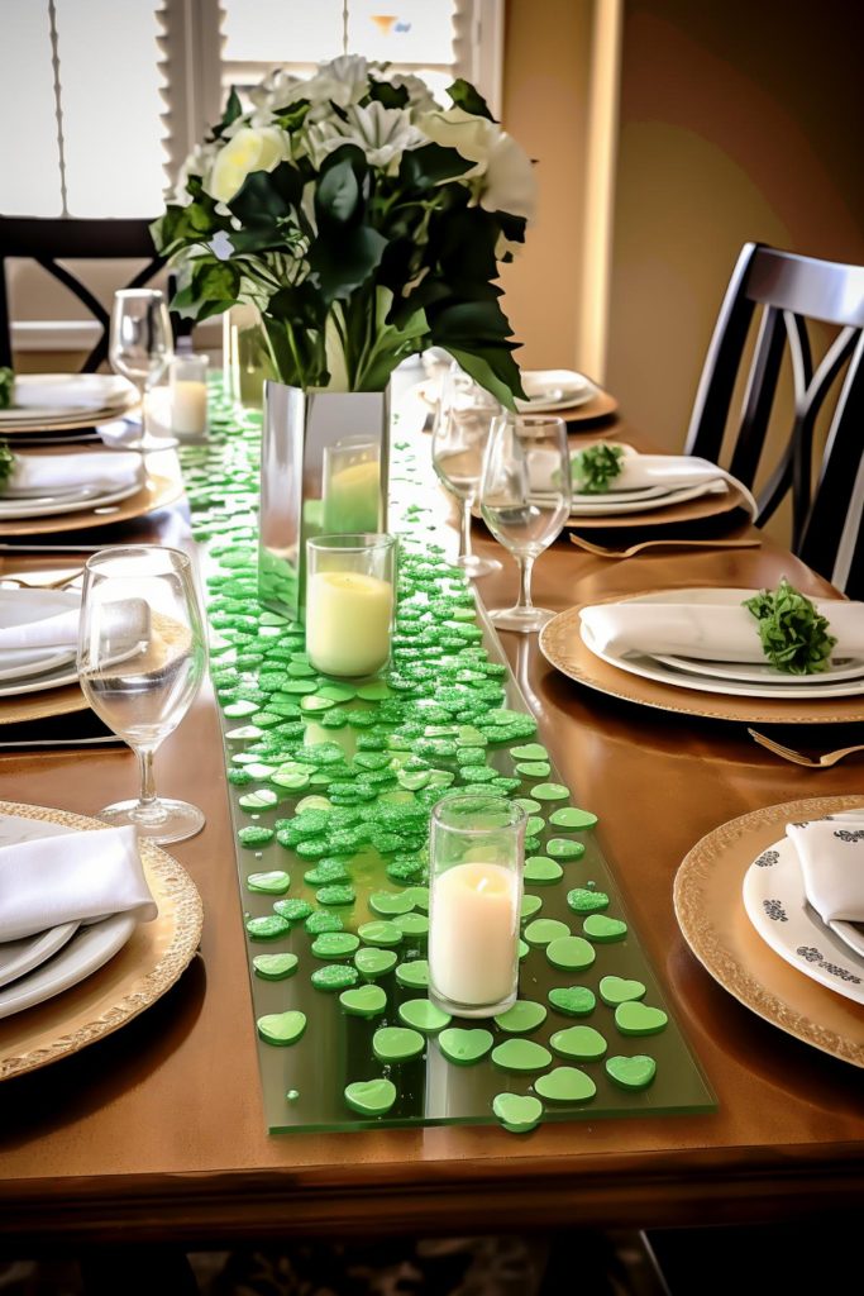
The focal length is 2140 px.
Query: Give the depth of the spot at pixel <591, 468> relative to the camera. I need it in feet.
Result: The spot at pixel <591, 468> appears at a camera distance of 11.1 ft.
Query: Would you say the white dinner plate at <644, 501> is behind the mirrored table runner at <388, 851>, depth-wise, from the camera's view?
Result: Yes.
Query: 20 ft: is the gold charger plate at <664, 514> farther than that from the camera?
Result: No.
